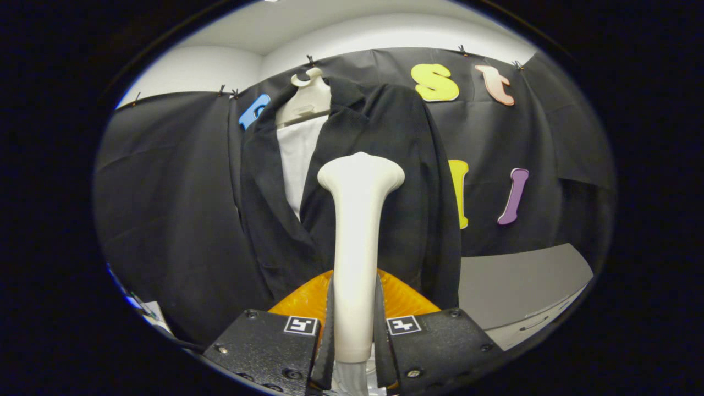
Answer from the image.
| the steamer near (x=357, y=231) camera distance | 5in |
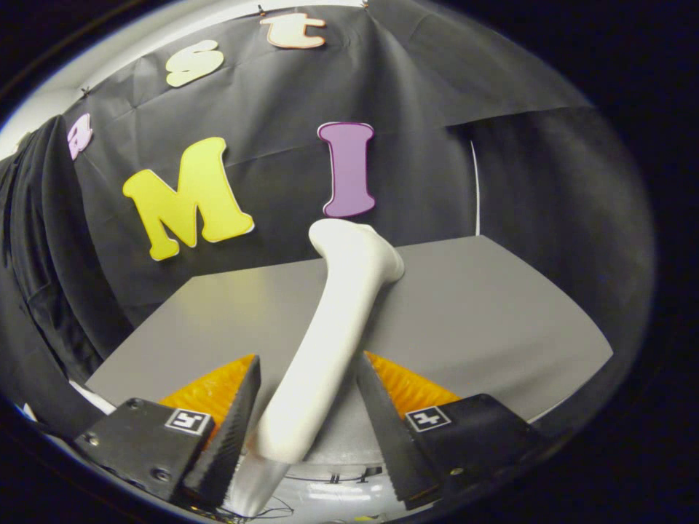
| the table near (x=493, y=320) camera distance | 6in |
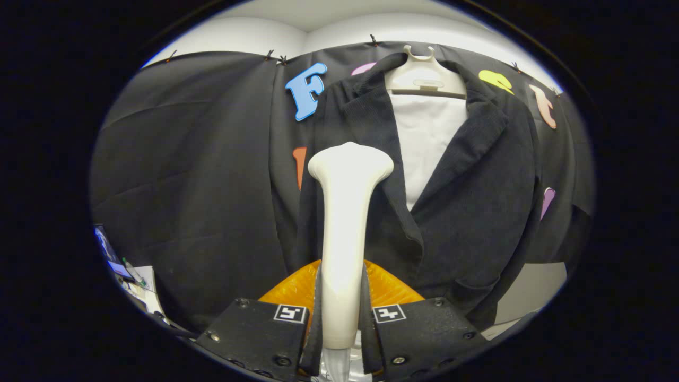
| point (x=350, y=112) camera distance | 9in |
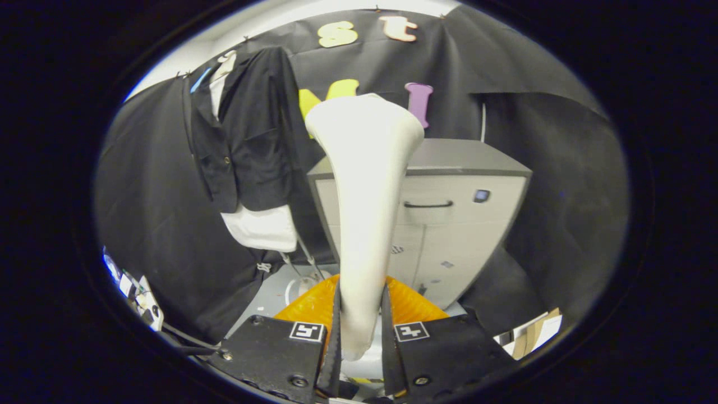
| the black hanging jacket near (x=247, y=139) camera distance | 15in |
